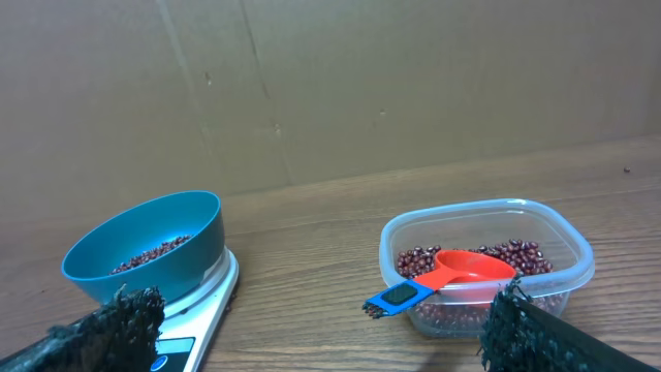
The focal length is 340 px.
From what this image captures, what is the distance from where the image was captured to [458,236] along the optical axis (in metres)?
0.34

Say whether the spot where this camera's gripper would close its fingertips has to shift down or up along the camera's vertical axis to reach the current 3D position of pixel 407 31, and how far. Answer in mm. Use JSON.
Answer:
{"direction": "up", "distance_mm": 274}

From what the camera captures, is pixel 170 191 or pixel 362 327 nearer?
pixel 362 327

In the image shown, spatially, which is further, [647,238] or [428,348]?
[647,238]

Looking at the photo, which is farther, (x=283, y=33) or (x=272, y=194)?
(x=272, y=194)

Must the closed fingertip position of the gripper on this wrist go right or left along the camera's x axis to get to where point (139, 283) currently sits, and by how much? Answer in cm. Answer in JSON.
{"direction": "left", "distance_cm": 17.4}

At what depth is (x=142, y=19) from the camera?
56.2 centimetres

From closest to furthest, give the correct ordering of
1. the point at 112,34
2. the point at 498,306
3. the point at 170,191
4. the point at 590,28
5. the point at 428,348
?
the point at 498,306
the point at 428,348
the point at 590,28
the point at 112,34
the point at 170,191

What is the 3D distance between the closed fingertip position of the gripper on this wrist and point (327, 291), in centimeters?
28.9

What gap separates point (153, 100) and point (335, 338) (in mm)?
544

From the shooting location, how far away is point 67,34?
588 millimetres

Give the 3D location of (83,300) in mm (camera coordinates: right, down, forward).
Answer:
(-334, 158, 453)

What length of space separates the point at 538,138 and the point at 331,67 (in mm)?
374

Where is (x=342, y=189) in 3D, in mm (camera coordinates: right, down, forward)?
(26, 9, 596)

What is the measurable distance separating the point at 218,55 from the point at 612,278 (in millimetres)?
608

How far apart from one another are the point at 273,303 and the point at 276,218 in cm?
19.5

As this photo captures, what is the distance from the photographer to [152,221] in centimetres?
44.1

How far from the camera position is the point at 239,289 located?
0.41 m

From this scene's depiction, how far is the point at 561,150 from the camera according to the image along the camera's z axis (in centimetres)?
55.7

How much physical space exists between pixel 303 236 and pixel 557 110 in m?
0.46

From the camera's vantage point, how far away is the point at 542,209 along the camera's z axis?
304mm

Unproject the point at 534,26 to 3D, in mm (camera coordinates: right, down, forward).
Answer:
(310, -237, 497)

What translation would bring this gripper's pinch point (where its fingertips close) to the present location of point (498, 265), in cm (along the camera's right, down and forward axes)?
(14.1, 3.1, 18.0)

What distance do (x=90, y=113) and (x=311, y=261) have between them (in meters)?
0.55

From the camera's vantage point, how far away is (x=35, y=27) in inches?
23.20

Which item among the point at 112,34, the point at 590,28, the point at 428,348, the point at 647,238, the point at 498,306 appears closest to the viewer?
the point at 498,306

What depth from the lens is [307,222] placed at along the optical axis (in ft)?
1.70
